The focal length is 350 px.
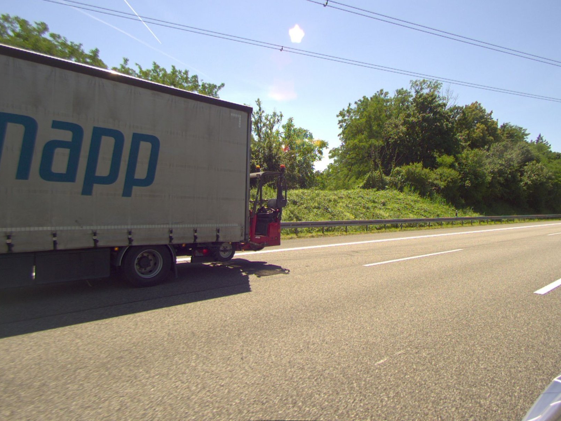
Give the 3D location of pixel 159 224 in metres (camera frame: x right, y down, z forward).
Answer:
(-2.27, 0.24, 6.56)

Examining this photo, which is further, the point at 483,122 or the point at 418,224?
the point at 483,122

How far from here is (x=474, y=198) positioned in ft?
138

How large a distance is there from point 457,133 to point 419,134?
22.3ft

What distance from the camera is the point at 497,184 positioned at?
48.1m

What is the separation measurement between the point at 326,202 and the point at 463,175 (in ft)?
84.3

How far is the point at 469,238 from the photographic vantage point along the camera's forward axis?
16455 mm

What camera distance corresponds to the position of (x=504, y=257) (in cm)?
1025

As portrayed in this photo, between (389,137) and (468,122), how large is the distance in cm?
1263

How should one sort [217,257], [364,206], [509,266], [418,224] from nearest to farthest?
[217,257] → [509,266] → [418,224] → [364,206]

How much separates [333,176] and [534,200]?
34754 millimetres

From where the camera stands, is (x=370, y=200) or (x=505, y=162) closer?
(x=370, y=200)

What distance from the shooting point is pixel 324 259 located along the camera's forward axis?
9.79 meters

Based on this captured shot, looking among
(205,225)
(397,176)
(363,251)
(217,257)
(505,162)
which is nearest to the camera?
(205,225)

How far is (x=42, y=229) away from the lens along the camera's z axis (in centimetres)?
541

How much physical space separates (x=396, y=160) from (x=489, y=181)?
11383mm

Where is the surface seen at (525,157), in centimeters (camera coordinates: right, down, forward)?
(4159, -862, 5838)

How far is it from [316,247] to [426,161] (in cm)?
3733

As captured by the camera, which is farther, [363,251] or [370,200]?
[370,200]

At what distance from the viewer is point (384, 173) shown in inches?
1912

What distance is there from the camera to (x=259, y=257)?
10.2 meters

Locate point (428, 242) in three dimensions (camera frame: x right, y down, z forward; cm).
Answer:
(626, 129, 1463)

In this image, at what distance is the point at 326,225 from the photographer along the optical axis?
18.7 m
